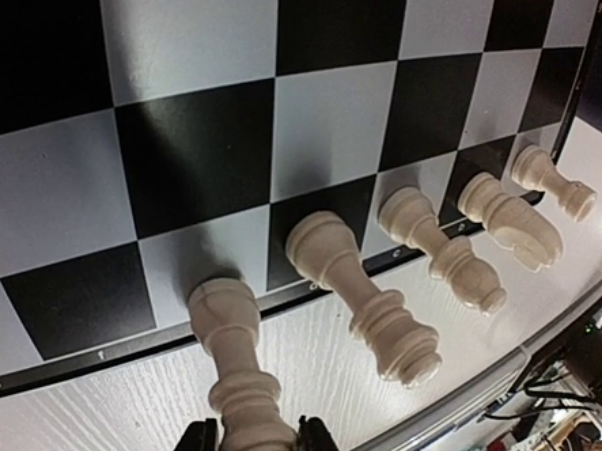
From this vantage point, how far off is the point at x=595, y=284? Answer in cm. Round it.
49 centimeters.

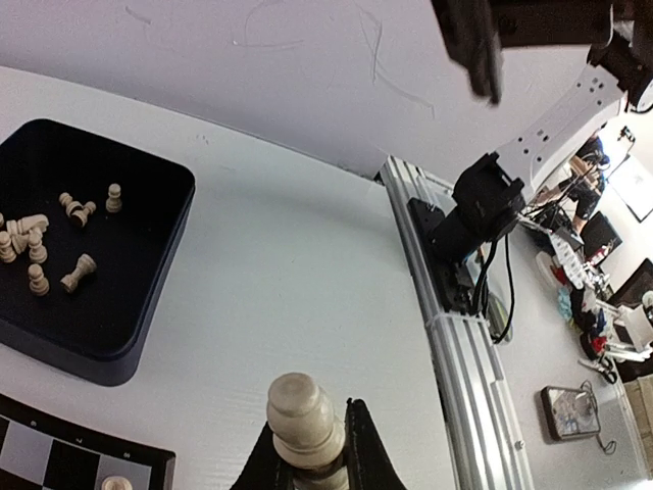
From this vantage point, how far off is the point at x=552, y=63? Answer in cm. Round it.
44 centimeters.

